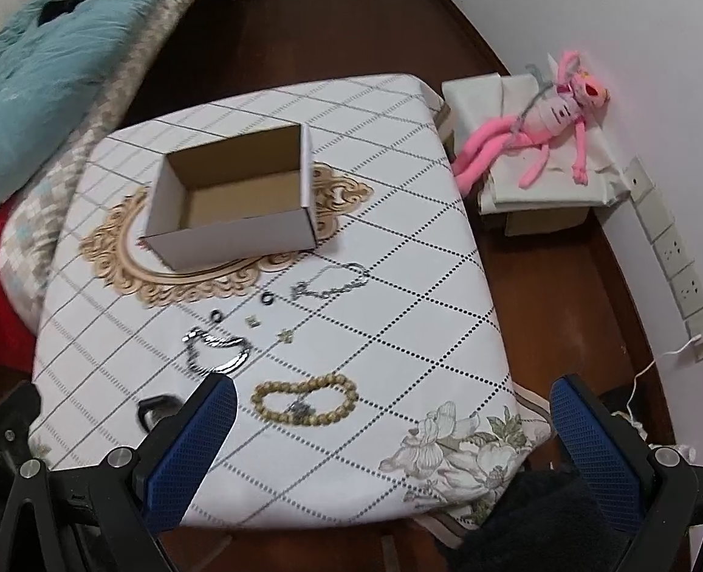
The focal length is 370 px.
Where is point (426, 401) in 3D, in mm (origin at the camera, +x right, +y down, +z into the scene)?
(66, 104, 322)

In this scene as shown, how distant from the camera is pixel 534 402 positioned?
0.40 meters

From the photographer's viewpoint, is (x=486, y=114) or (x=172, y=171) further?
(x=486, y=114)

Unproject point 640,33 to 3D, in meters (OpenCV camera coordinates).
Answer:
(0.552, -0.495, 0.439)

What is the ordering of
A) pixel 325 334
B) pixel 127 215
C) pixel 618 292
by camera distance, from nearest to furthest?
pixel 325 334 < pixel 127 215 < pixel 618 292

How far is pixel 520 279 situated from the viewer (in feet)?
2.74

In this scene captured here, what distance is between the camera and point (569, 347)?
2.470 feet

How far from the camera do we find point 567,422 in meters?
0.09

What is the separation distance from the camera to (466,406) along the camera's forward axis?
316mm

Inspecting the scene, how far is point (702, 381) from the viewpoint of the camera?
1.559 feet

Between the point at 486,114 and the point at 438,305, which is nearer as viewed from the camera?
the point at 438,305

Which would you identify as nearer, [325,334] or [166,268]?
[325,334]

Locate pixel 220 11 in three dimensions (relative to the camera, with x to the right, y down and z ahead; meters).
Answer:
(-0.809, -1.545, 1.633)

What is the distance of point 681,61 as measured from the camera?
0.37 meters

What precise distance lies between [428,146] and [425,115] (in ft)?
0.21

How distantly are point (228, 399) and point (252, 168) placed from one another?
38.0 centimetres

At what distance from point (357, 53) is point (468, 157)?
874 mm

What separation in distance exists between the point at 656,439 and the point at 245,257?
93.4cm

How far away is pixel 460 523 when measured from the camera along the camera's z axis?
319mm

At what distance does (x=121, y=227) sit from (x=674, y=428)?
1.10 m

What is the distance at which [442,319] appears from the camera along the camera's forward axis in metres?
0.35

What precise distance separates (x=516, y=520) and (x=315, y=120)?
53.1 cm

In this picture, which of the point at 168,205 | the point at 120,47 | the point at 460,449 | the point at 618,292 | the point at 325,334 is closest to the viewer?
the point at 460,449
